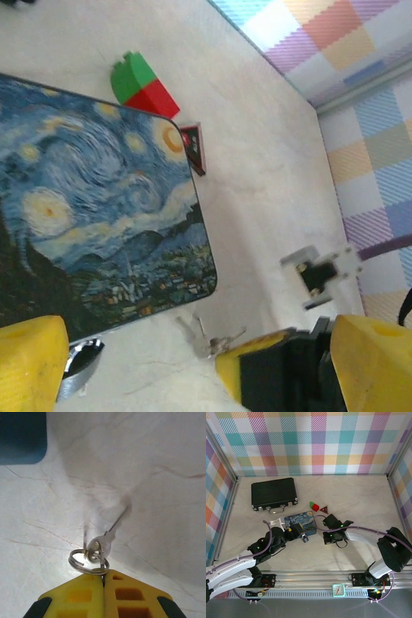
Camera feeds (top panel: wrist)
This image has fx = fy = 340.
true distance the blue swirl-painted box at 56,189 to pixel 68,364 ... 9.8 cm
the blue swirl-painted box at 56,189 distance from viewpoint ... 15.7 cm
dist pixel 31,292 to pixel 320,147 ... 73.2 cm
